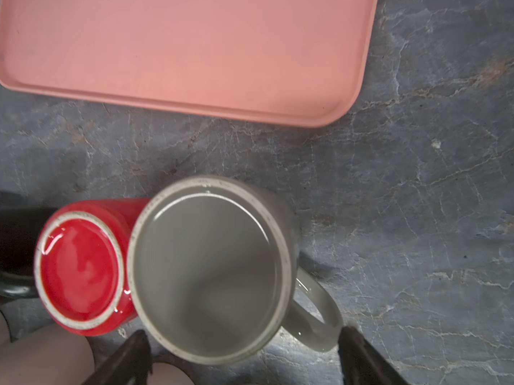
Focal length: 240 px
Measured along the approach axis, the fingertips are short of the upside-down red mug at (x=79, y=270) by 6 centimetres.
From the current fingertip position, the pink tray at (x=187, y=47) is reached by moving 5 centimetres left, 11 centimetres up and 20 centimetres forward.
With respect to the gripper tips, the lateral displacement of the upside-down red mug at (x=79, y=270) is 10 centimetres left.
